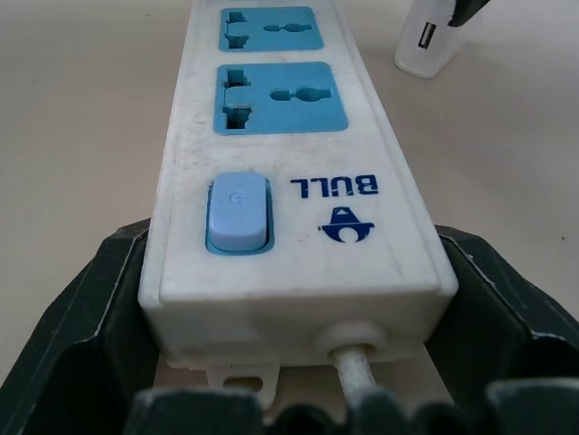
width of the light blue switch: 1.1 cm
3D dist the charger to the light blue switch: 15.0 cm
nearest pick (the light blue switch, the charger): the light blue switch
